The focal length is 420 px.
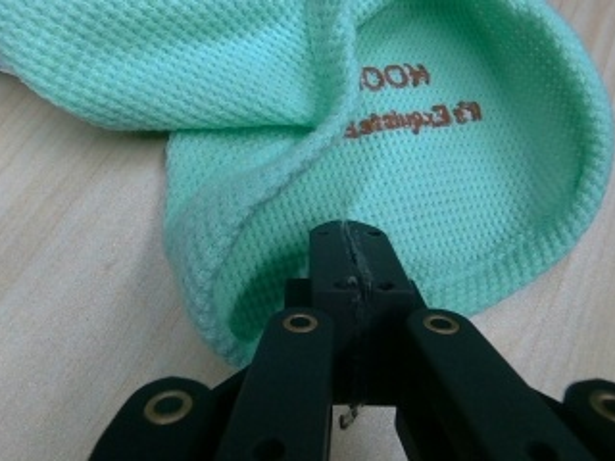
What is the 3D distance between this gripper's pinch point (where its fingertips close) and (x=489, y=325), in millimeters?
44

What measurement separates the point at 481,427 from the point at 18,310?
0.105m

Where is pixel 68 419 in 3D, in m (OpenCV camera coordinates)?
(-0.055, 0.044, 0.096)

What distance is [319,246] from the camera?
0.292 feet

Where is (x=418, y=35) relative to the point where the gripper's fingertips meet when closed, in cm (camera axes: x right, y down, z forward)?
(2.3, -6.5, 0.8)

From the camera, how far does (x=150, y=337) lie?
104mm

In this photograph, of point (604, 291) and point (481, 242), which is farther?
point (604, 291)

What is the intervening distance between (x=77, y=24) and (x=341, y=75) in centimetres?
5.5

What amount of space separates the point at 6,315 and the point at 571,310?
0.500 feet

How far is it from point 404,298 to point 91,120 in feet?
0.249

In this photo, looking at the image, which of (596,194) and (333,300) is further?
(596,194)

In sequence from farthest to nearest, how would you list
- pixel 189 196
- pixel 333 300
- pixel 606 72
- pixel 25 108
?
pixel 606 72, pixel 25 108, pixel 189 196, pixel 333 300

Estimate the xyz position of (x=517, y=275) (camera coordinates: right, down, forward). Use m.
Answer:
(0.060, 0.013, 0.118)

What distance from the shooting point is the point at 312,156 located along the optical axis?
0.318ft

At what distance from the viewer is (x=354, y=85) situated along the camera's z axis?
0.100 metres

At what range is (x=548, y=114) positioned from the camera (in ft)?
0.366

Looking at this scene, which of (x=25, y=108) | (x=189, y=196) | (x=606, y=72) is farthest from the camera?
(x=606, y=72)

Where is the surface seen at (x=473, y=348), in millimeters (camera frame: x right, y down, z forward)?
(25, 18, 63)

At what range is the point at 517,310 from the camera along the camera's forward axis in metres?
0.120

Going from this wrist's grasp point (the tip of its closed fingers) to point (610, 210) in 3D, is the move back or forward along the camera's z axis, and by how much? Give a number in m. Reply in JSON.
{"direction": "forward", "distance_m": 0.021}

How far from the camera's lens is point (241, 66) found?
93mm

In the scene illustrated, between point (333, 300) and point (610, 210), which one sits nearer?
point (333, 300)

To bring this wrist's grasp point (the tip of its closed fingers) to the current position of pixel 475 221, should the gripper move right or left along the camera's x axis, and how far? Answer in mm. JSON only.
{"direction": "right", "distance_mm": 32}

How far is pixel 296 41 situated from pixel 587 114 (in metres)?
0.074

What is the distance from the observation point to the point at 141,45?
0.099m

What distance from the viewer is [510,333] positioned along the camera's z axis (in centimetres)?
11.7
